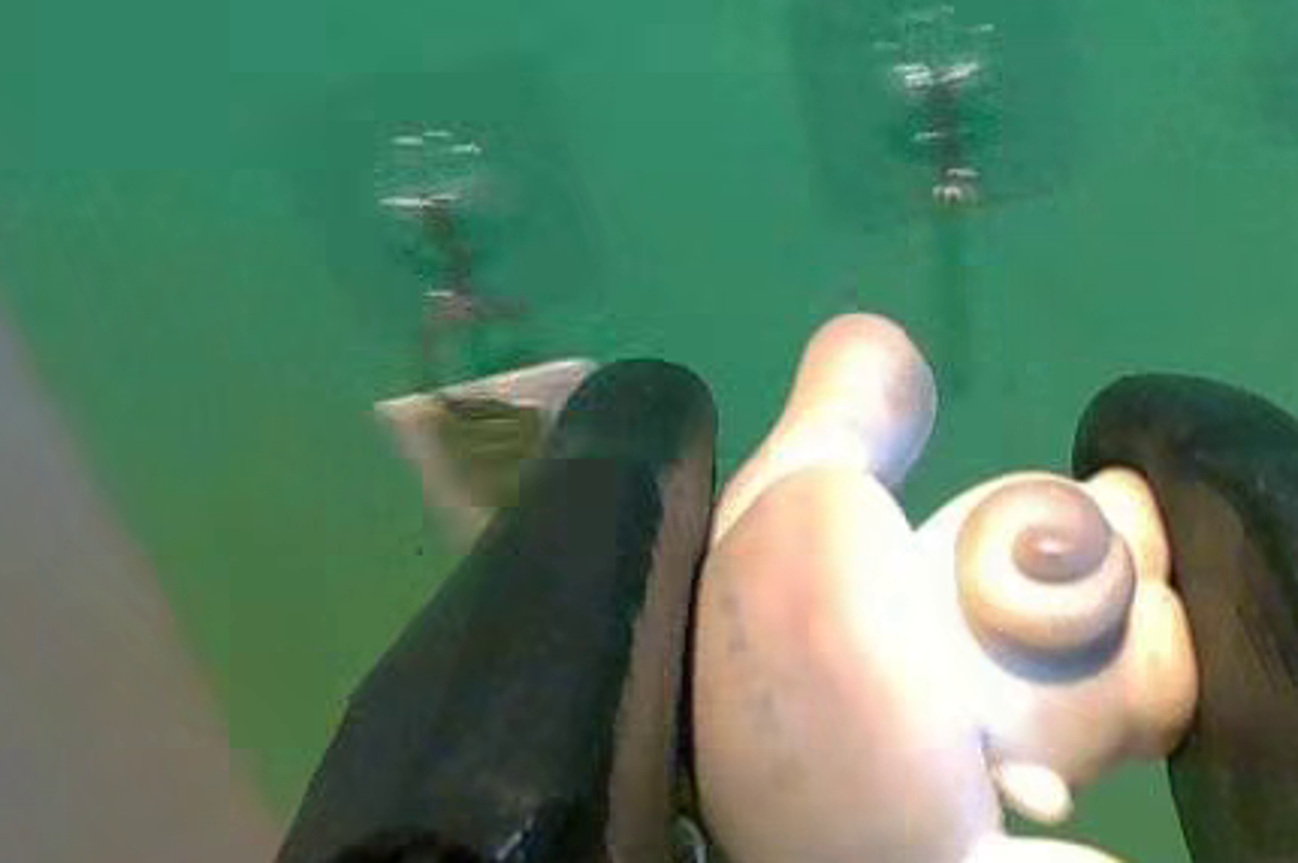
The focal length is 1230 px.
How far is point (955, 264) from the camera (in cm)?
25.3
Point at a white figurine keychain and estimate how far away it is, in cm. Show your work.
Position in the image: (907, 683)
Edge pixels: (695, 675), (1193, 675)
Size in pixels = 1193 - 695 = 498 px
True size ~ 3.2 cm
Distance from the camera = focal length * true size / size in pixels = 1230 * 3.2 / 498 = 7.9 cm
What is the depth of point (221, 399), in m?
0.254
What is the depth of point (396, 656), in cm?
6.6
